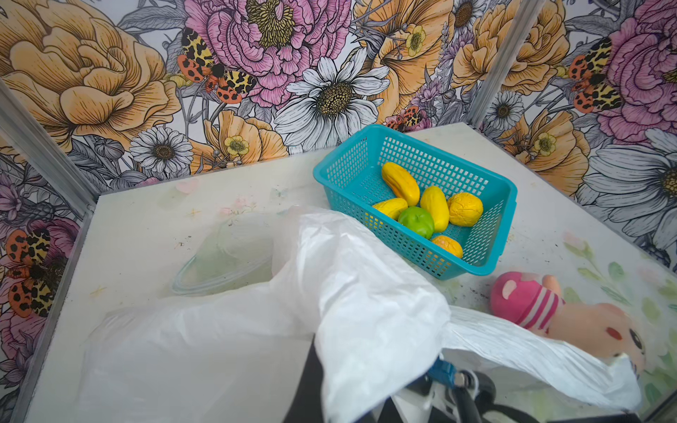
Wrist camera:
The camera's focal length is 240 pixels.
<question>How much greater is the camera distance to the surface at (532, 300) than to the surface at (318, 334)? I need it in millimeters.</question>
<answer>305</answer>
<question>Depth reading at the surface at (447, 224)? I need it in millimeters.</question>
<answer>508</answer>
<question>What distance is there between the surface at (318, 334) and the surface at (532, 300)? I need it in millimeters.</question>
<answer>457</answer>
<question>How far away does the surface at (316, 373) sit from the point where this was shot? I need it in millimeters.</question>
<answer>63</answer>
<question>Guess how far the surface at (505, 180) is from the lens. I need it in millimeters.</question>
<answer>490</answer>
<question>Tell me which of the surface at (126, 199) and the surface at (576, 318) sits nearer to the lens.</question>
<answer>surface at (576, 318)</answer>
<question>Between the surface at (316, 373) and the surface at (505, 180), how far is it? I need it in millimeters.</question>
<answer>570</answer>
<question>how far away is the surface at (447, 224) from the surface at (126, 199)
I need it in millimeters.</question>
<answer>728</answer>
